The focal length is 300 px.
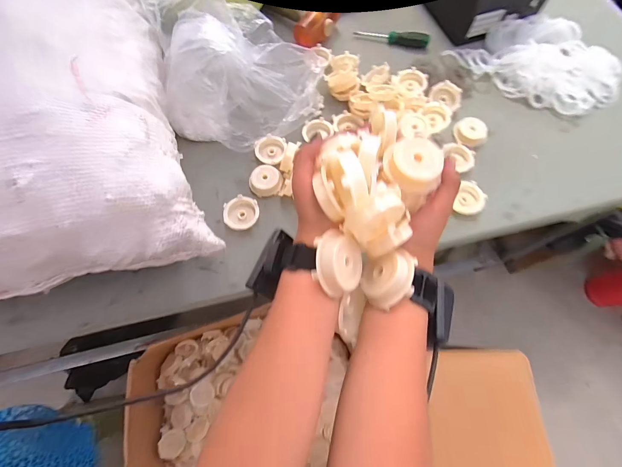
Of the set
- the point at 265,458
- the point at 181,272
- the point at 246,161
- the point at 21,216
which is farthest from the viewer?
the point at 246,161

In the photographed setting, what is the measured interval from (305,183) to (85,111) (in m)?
0.276

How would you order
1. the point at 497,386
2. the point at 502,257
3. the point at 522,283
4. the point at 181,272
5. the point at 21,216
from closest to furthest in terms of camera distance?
the point at 21,216
the point at 181,272
the point at 497,386
the point at 502,257
the point at 522,283

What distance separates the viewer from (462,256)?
106.0 centimetres

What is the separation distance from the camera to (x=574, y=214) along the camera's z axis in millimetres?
529

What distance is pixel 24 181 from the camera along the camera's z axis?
30.0 centimetres

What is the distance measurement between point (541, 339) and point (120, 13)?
1.494m

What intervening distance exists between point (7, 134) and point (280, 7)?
1.855ft

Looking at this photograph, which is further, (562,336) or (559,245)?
(562,336)

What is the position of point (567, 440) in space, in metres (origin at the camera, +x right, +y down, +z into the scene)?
(0.836, 0.675, 0.975)

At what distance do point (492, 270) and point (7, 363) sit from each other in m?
1.914

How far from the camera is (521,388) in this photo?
0.600 meters

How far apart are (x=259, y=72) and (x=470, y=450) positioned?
0.816 metres

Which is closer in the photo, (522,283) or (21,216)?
(21,216)

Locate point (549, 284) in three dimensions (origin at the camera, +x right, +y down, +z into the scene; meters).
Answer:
(0.876, 0.189, 1.101)

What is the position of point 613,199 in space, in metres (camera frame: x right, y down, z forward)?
(0.504, -0.056, 0.499)

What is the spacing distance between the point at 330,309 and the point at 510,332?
123.0 centimetres

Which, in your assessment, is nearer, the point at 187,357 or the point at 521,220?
the point at 521,220

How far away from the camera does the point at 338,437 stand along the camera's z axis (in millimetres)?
239

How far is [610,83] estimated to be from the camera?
58.7cm

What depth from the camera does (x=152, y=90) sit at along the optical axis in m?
0.446

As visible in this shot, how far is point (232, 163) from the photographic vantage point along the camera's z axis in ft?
1.827

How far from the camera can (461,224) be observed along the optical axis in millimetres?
505
